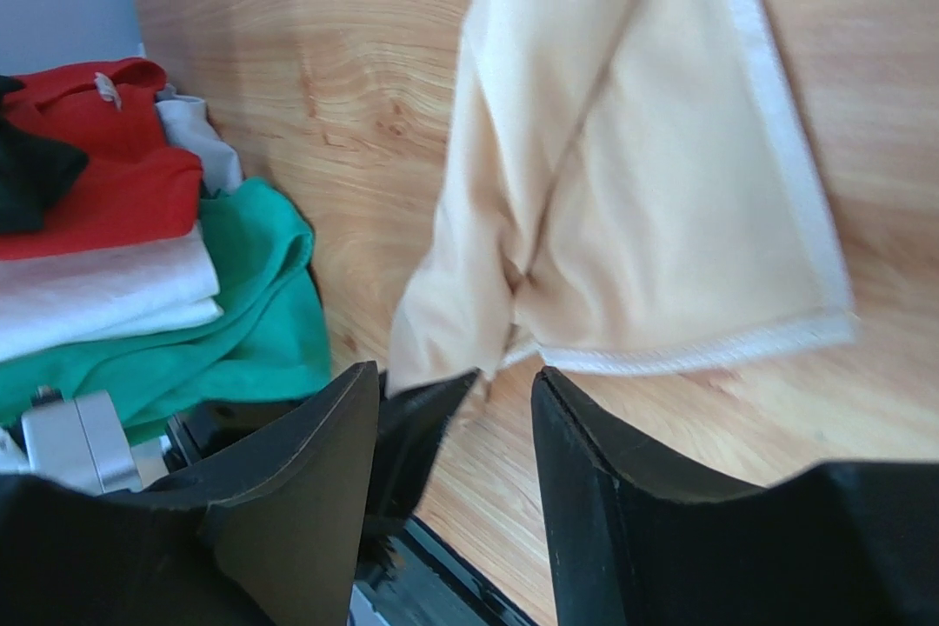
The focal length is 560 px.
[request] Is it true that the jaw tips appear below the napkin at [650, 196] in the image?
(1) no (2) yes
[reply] (2)
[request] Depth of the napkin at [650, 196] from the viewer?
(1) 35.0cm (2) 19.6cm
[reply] (2)
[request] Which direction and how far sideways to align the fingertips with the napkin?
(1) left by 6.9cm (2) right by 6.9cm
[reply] (2)
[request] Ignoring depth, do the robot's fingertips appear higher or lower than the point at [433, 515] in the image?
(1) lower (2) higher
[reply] (2)
